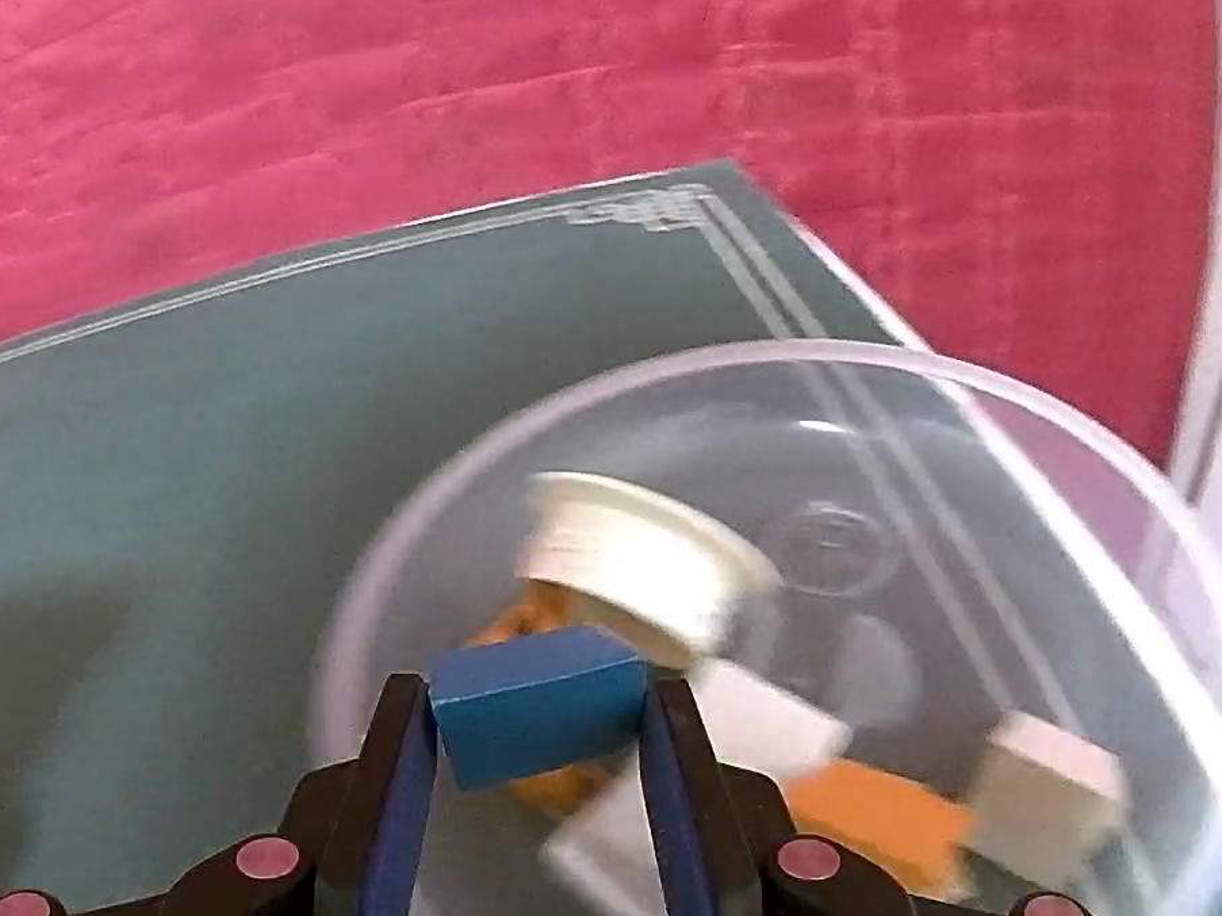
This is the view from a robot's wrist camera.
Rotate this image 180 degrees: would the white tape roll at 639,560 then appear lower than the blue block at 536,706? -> yes
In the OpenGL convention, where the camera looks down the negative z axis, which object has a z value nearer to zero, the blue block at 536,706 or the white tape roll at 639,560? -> the blue block
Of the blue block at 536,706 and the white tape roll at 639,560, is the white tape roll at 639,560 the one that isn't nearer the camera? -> yes
